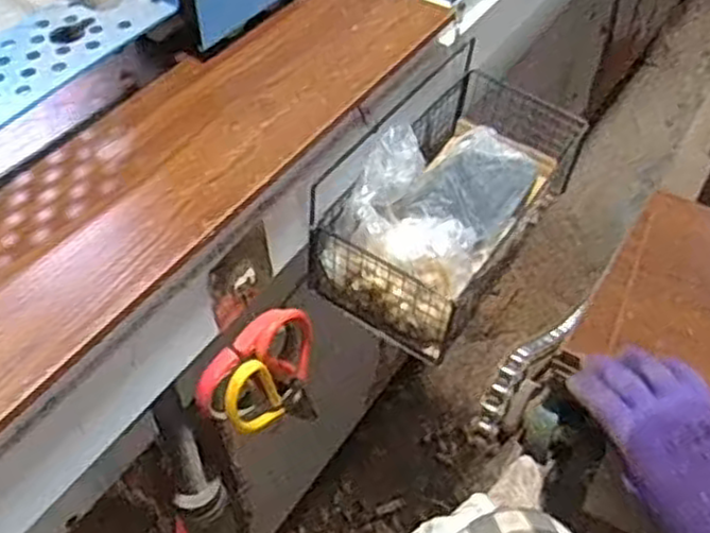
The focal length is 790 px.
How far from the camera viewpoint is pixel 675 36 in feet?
7.49

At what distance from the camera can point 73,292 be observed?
0.47 meters

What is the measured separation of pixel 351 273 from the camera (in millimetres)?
644

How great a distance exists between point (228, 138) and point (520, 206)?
0.29 meters

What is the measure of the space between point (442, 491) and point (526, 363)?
0.76m

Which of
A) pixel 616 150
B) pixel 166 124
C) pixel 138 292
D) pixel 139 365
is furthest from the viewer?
pixel 616 150

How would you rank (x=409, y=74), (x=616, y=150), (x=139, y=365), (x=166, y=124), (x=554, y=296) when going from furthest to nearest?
(x=616, y=150) → (x=554, y=296) → (x=409, y=74) → (x=166, y=124) → (x=139, y=365)

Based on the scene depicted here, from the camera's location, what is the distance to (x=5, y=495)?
1.532 feet

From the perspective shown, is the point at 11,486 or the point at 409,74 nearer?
the point at 11,486

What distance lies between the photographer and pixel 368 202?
64.2 cm

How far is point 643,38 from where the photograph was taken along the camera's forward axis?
2.13 m

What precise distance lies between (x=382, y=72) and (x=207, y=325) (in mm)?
236

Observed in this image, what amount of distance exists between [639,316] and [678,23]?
6.289 feet

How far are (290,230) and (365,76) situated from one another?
0.435ft

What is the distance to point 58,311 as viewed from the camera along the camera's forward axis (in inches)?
18.20

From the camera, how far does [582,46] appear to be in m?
1.58

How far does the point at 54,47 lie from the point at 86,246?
14.7cm

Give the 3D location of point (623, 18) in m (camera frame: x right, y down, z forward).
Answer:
(0.685, -0.633, 1.977)

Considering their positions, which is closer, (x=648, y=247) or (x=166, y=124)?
(x=166, y=124)

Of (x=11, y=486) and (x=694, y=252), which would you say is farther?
(x=694, y=252)

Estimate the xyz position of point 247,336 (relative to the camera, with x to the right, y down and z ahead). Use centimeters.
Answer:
(-8.1, 5.3, 60.3)

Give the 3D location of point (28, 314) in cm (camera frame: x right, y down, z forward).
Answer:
(-18.8, 2.8, 46.3)

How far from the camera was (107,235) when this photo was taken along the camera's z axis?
0.51 metres
